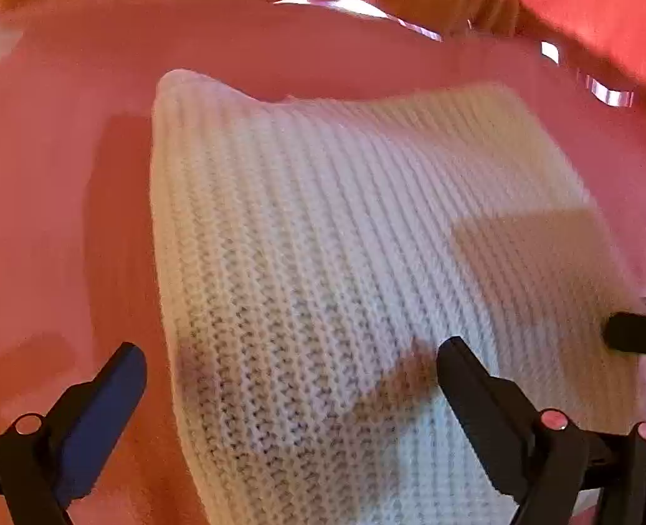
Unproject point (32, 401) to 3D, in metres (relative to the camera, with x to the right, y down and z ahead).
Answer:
(-0.120, 0.062, 0.120)

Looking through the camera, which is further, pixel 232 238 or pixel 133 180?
pixel 133 180

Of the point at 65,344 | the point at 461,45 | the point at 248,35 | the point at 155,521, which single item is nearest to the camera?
the point at 155,521

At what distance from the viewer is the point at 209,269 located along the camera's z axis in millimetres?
125

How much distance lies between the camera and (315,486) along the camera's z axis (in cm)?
10.2

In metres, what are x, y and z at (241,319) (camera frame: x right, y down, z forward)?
(-0.025, 0.018, 0.118)

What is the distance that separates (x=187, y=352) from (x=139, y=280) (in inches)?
2.65

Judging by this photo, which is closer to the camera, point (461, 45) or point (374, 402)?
point (374, 402)

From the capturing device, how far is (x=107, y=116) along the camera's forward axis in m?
0.213

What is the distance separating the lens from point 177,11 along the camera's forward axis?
0.309m

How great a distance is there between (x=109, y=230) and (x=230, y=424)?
12.2cm

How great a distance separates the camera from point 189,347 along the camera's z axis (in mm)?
115

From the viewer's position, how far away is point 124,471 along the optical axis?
0.388 ft

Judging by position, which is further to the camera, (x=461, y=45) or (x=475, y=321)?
(x=461, y=45)

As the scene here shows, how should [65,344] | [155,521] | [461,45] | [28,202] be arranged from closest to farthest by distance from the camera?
[155,521] < [65,344] < [28,202] < [461,45]

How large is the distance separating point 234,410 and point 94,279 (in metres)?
0.101

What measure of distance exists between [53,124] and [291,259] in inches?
8.00

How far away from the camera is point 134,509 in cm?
11.1

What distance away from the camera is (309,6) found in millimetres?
374

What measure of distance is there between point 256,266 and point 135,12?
0.349 m

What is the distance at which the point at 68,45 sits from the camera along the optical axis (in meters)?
0.251

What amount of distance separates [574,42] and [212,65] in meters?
0.643

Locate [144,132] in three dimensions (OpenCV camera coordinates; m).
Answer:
(-0.111, -0.080, 0.212)
